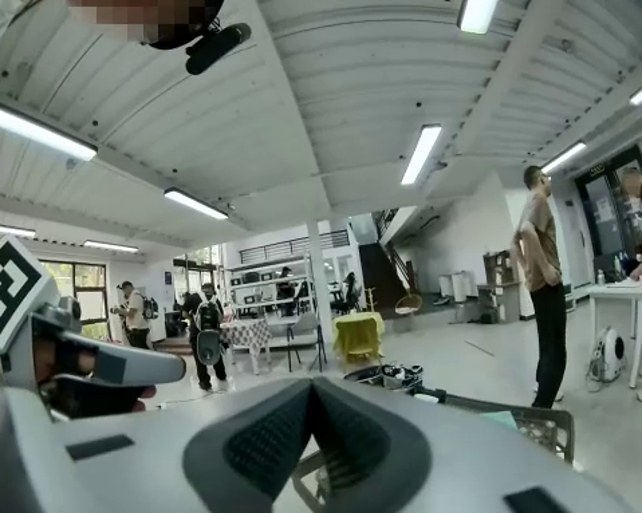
The point at <379, 150> — depth (meters)? 2.71
Say which is more distant from the camera: the point at <497, 255> or the point at <429, 346>. point at <497, 255>
Is the point at <325, 366> further back in the scene than the point at <292, 126>? Reply YES or NO. YES
Estimate depth: the point at <164, 131>. In meters, please. 1.62
How far off is the point at <358, 196> from whoever took this picture (meters)? 4.17
Calculate the distance from the point at <497, 255> to the point at <325, 366>. In meters, please. 3.84
